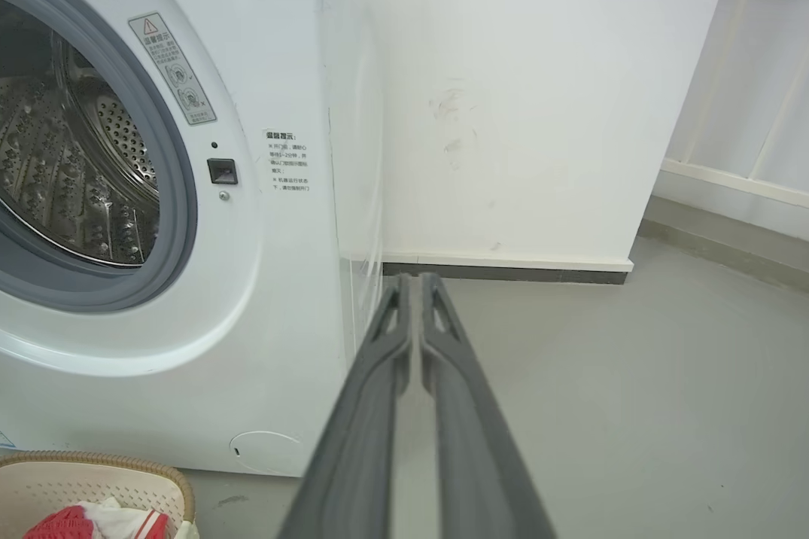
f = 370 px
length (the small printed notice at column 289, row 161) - 5 centimetres
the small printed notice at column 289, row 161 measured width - 3 centimetres
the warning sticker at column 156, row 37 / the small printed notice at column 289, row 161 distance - 13 centimetres
